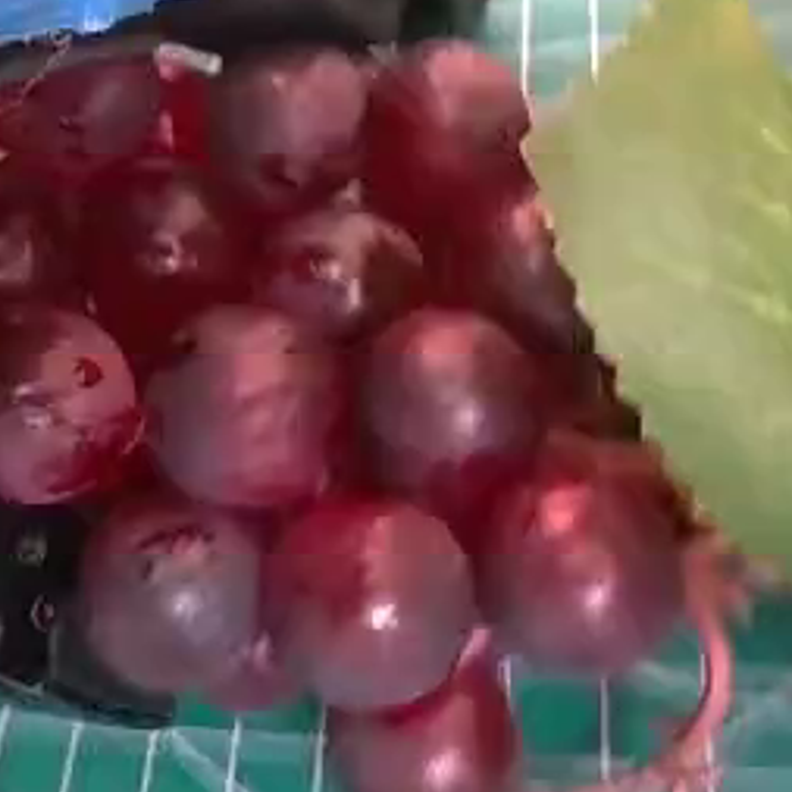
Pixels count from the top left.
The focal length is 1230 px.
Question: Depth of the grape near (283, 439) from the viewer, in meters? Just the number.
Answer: 0.098

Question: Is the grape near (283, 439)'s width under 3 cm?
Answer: yes

